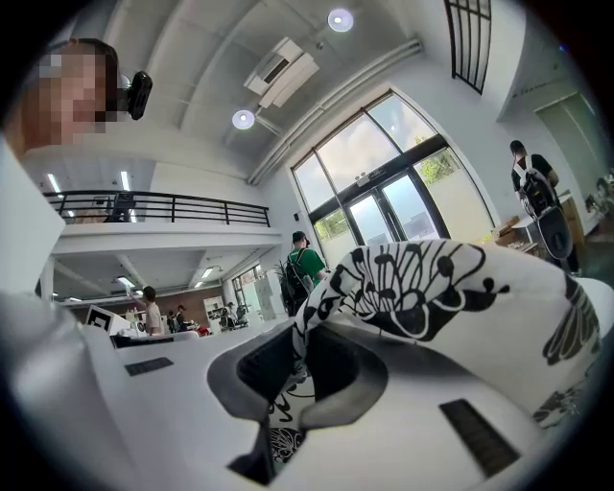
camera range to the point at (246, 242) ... 10.8ft
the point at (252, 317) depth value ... 16.7ft
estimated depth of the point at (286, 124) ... 11.2ft
